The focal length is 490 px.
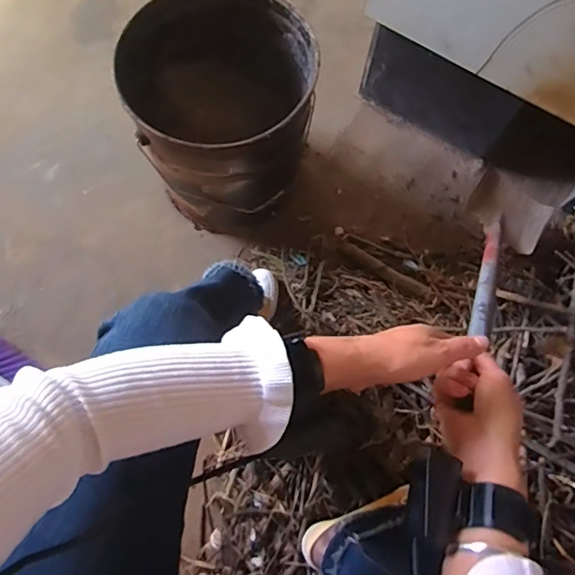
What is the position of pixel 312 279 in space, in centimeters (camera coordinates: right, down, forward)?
(4.7, -1.7, 95.5)

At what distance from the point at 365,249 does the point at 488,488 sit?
2.002ft

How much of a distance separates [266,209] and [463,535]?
0.70m

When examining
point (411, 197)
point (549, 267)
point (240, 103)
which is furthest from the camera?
point (411, 197)

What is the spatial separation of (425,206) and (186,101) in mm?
522

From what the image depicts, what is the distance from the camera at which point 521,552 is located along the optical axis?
395mm

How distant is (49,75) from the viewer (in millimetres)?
1131

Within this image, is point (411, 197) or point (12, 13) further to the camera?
point (12, 13)

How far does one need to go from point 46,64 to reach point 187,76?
1.872 ft

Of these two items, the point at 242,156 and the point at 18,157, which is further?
the point at 18,157

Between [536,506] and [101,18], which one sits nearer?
[536,506]

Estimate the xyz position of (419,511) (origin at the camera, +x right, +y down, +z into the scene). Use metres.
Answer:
(0.105, 0.179, 0.411)

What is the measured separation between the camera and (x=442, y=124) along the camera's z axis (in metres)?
1.02

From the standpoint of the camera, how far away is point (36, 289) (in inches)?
39.00

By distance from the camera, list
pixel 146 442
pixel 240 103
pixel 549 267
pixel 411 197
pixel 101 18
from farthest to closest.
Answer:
pixel 101 18 > pixel 411 197 > pixel 549 267 > pixel 240 103 > pixel 146 442

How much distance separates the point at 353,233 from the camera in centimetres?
99.9

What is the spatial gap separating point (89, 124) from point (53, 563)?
36.42 inches

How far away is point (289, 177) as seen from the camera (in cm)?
87.2

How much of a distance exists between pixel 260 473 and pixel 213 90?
2.148 feet

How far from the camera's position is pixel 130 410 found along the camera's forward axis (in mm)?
324

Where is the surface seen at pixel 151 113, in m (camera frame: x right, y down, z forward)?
(-0.227, -0.290, 0.797)

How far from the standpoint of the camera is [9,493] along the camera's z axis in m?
0.26

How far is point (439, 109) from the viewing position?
1.00 m
